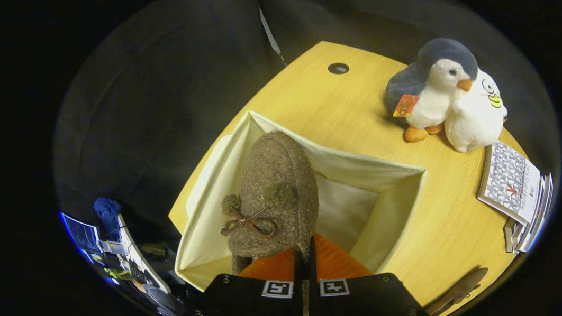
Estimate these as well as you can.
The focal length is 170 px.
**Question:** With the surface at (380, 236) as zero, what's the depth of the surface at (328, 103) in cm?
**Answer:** 21.3cm

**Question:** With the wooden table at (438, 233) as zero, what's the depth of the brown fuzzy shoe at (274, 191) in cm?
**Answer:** -4.9cm

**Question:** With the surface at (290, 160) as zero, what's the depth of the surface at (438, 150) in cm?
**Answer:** 9.5cm

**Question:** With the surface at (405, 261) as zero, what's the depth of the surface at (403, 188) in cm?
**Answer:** -3.7cm

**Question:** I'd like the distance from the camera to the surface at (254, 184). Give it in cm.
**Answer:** 13.0cm

